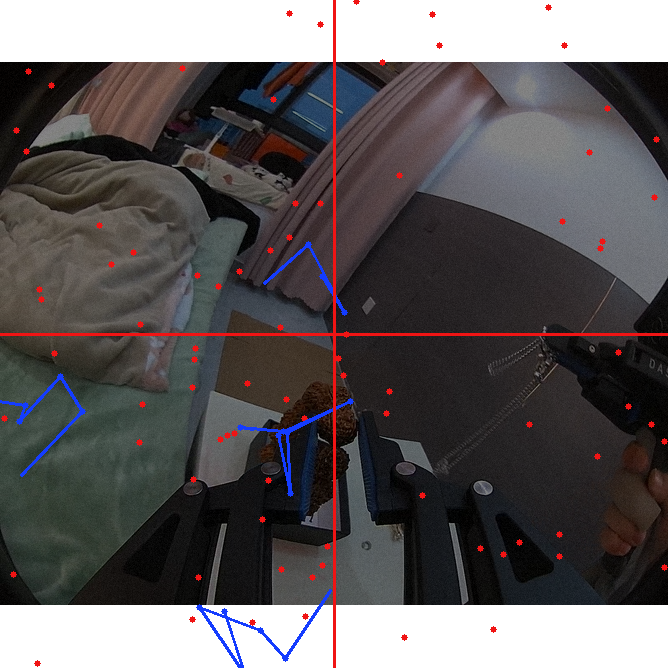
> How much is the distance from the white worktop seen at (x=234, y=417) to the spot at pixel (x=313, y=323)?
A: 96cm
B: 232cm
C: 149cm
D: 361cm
C
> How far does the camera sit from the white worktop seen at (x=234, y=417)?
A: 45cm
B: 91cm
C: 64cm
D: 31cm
D
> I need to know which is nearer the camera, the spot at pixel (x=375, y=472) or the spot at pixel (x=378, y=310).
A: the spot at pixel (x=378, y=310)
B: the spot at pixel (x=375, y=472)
B
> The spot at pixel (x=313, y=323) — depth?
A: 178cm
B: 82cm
A
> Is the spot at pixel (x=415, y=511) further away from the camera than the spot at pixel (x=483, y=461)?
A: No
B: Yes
A
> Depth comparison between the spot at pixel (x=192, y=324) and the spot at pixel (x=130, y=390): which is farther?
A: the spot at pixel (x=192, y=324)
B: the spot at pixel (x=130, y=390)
A
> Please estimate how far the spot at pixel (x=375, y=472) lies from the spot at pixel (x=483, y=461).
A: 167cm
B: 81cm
B
